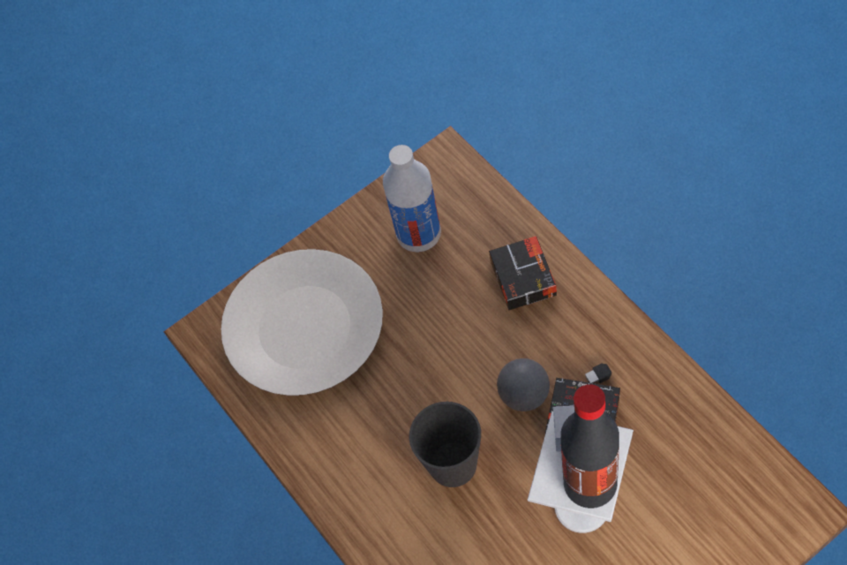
Is the plate near (302,322) farther from the camera than pixel (701,76)?
no
Is the box near (522,273) farther from the camera than pixel (278,239)?
no
Is the cup near (446,442) farther from the camera than pixel (725,228)?
no
How far does the camera sit from pixel (339,323)?
1.74 m
Which one is farther, camera-wise: pixel (429,453) or pixel (699,150)?
pixel (699,150)
The ball near (523,384) is how far from the cup near (446,442)?
0.13 m
Estimate depth: the ball near (523,384).
1.60 m
